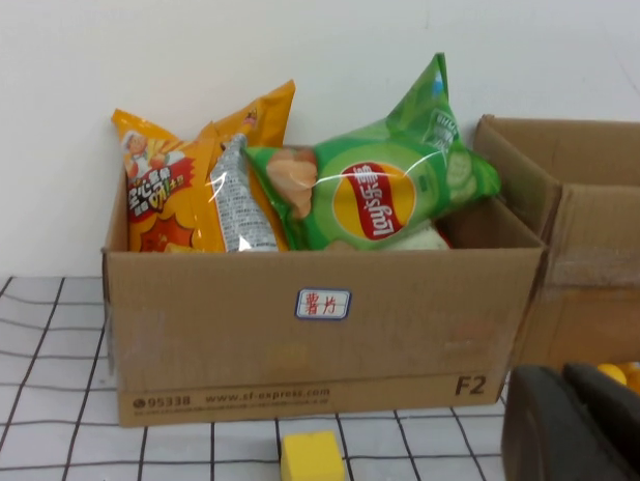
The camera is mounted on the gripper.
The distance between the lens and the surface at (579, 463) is 7.7 cm.
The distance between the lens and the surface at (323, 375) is 46.3 cm.
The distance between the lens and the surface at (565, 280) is 50.2 cm.
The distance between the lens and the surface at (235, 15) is 54.2 cm.
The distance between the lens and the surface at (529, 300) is 51.3 cm.
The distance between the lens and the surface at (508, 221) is 50.3 cm.
